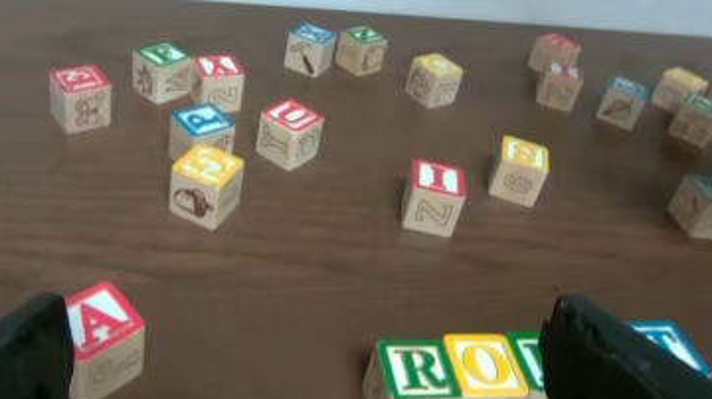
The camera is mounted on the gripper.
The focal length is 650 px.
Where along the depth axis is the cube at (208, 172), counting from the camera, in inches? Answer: 13.6 inches
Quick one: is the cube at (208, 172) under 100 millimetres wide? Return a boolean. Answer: true
